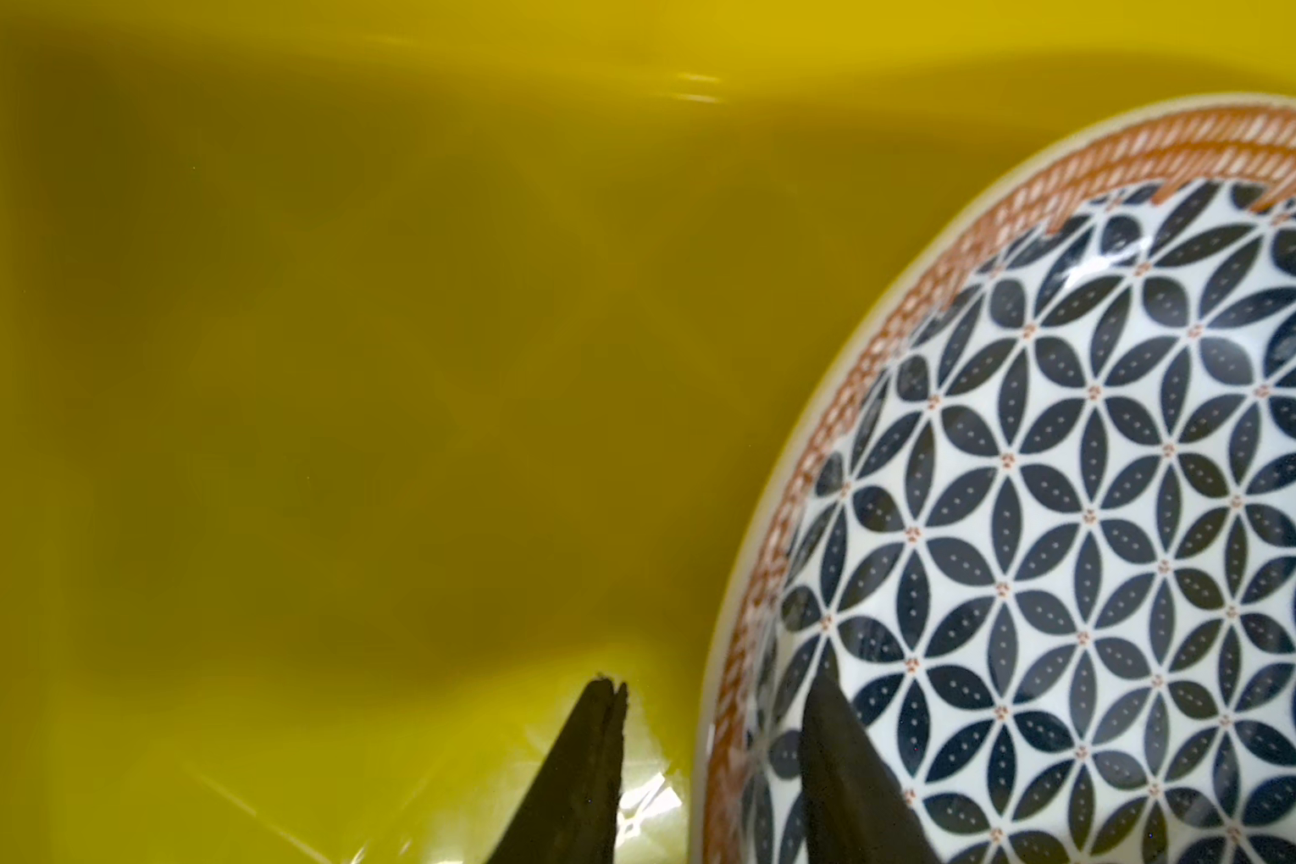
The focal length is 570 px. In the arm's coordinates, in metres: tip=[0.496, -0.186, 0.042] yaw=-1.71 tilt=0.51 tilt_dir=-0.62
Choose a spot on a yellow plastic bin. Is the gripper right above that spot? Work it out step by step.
Yellow plastic bin: pixel (420, 206)
Going straight down, the gripper lands at: (704, 721)
Offset right in the picture ≈ -0.045 m
Offset up in the picture ≈ 0.081 m
Picture right, in the arm's axes = (cos(yaw), sin(yaw)) = (cos(-1.71), sin(-1.71)) = (-0.139, -0.990)
Picture up, in the arm's axes = (-sin(yaw), cos(yaw)) = (0.990, -0.139)
Move = offset right × picture right + offset up × picture up = -0.045 × (-0.139, -0.990) + 0.081 × (0.990, -0.139) = (0.086, 0.033) m
New position = tip + move = (0.496, -0.186) + (0.086, 0.033) = (0.582, -0.153) m
Distance to move = √(0.086² + 0.033²) = 0.092 m
Lined up (within 0.02 m)? 0.092 ≥ 0.02, so no
